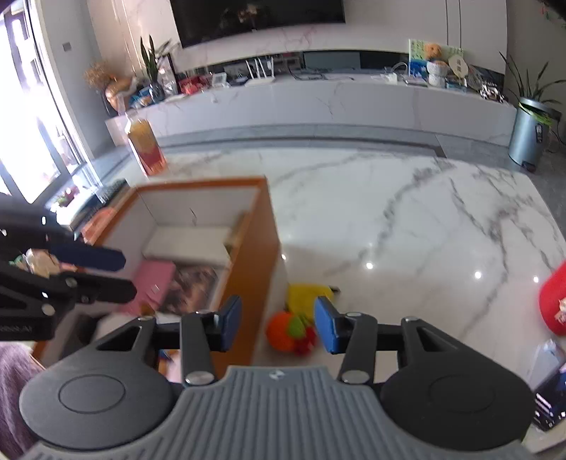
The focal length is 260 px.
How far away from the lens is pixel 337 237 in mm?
384

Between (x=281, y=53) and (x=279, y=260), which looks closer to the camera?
(x=279, y=260)

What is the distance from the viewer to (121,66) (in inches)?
68.94

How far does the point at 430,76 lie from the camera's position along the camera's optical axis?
1247 millimetres

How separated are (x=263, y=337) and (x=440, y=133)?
1729 millimetres

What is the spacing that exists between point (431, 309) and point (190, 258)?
12.76 inches

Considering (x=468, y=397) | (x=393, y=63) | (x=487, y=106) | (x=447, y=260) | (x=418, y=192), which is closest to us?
(x=468, y=397)

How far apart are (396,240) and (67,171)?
2.917 metres

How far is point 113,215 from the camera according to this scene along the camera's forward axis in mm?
320

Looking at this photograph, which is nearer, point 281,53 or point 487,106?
point 487,106

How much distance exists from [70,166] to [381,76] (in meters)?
2.984

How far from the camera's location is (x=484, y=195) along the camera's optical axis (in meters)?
0.395

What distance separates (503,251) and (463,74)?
1605 mm

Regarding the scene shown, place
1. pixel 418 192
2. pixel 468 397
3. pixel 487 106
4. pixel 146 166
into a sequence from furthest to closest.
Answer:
pixel 487 106, pixel 146 166, pixel 418 192, pixel 468 397

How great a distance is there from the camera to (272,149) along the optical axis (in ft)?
1.982

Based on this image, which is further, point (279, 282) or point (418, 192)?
point (418, 192)

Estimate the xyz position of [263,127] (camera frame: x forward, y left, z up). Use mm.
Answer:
(1727, 113, 769)

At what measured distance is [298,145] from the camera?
1461 mm

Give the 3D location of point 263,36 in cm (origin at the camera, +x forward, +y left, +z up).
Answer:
(144.5, 11.6, 140.2)

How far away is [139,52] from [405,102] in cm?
215.7

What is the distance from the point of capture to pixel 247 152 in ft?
2.018

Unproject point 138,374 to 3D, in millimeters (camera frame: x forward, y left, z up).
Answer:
(53, 35, -34)

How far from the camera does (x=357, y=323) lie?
92 mm
